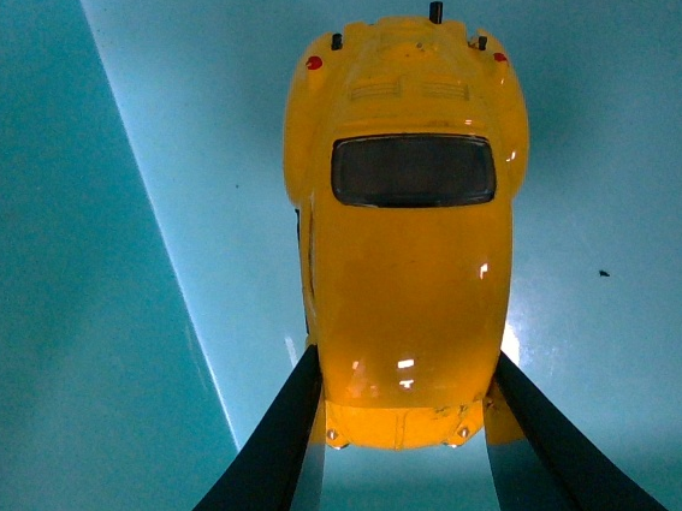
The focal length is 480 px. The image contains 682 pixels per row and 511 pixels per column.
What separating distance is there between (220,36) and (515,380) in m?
0.118

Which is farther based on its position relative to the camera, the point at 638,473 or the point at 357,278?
the point at 638,473

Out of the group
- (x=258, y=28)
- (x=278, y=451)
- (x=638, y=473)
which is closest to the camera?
(x=278, y=451)

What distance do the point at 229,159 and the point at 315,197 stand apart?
2.89 inches

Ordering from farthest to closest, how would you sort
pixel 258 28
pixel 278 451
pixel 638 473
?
1. pixel 638 473
2. pixel 258 28
3. pixel 278 451

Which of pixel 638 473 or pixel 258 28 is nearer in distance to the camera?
pixel 258 28

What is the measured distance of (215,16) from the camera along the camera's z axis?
5.27 inches

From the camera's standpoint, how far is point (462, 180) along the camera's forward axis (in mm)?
77

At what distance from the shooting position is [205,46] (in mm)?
137

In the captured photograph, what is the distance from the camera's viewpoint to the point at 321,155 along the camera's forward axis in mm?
80

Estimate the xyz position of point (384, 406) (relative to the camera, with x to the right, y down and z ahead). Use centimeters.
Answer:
(0.8, 2.7, 8.5)

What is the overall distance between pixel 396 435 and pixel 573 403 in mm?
95

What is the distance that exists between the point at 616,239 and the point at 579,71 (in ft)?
0.164

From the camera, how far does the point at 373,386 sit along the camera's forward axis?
8.4 centimetres

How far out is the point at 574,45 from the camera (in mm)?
127

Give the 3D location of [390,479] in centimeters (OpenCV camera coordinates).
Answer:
(1.8, 8.0, 17.2)

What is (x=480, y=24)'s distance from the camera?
0.128 m

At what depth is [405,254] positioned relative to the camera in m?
0.078

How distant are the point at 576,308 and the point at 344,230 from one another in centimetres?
10.2

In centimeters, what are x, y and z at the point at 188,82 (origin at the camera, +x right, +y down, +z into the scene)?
(-4.5, -5.1, 14.0)

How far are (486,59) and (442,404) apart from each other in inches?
2.53

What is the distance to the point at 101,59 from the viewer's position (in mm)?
143

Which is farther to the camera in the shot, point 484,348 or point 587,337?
point 587,337
